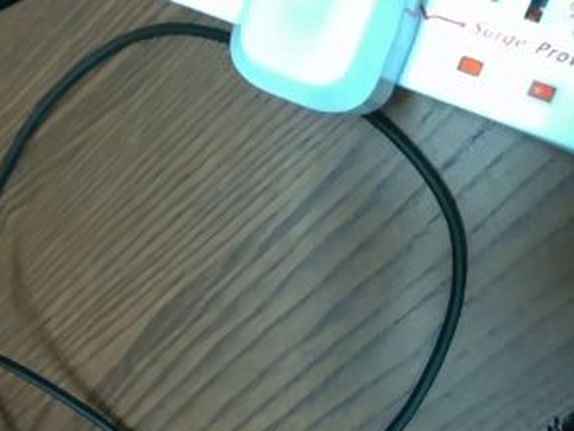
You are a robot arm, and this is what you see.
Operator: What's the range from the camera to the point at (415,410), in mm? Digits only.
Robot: 242
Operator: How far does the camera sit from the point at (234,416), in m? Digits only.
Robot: 0.270
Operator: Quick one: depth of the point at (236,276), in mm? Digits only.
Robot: 264
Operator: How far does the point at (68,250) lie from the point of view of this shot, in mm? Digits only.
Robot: 293
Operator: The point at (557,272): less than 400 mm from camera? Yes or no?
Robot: Yes.
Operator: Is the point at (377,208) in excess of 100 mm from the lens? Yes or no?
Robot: Yes.
